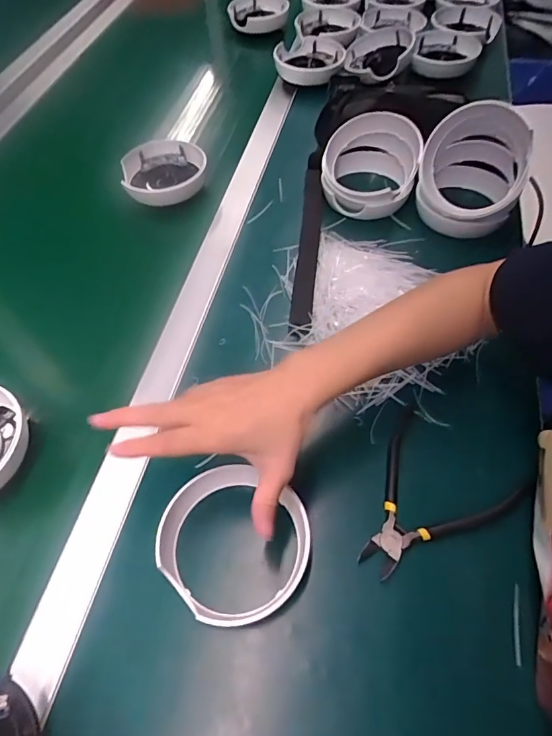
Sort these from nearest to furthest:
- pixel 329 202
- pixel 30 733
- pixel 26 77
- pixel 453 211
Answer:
pixel 30 733 → pixel 453 211 → pixel 329 202 → pixel 26 77

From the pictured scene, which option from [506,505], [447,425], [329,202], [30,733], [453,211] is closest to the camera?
[30,733]

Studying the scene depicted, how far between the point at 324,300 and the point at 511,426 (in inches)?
8.89

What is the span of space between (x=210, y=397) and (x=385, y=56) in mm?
735

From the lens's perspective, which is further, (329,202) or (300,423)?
(329,202)

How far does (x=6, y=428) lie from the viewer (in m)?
0.439

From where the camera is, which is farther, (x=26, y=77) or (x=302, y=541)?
(x=26, y=77)

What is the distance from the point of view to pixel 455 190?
0.631 m

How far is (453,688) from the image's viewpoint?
1.076 ft

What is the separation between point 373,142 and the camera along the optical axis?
0.617 metres

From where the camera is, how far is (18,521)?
0.431 metres

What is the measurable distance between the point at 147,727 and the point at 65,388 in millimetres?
786

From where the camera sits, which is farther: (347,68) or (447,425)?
(347,68)

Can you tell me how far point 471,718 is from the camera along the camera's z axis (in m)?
0.316

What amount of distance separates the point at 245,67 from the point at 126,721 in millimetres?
1082

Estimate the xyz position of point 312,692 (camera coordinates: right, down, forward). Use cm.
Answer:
(2.6, 23.1, 33.1)

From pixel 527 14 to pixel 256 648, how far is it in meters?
1.424

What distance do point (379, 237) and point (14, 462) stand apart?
0.469 metres

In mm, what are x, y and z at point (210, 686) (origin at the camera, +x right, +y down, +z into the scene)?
(-46, 225, 329)

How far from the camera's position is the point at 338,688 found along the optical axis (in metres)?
0.333

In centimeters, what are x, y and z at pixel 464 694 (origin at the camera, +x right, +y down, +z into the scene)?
(13.2, 22.8, 32.5)

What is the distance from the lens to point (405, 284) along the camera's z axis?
53.0 centimetres

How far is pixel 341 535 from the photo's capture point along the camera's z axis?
388 mm
